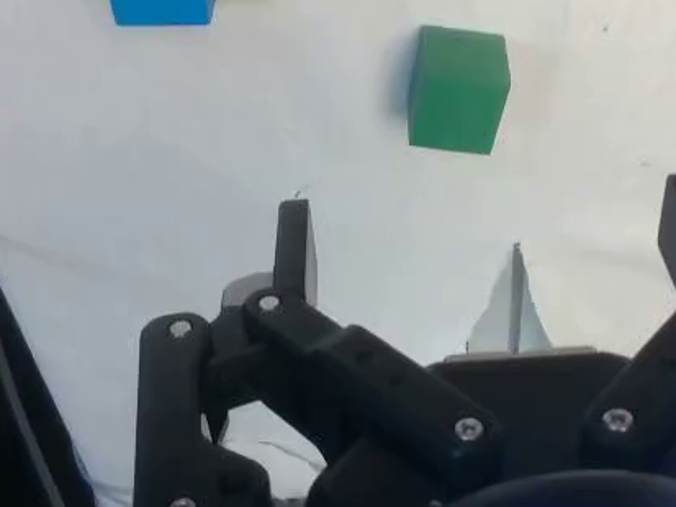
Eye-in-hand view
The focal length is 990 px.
> width of the green cube near 459,82 less than 2.4 centimeters?
A. No
B. Yes
A
> Is it left or right that the green cube near 459,82 needs to move in order to be horizontally centred in the image?
A. left
B. right
A
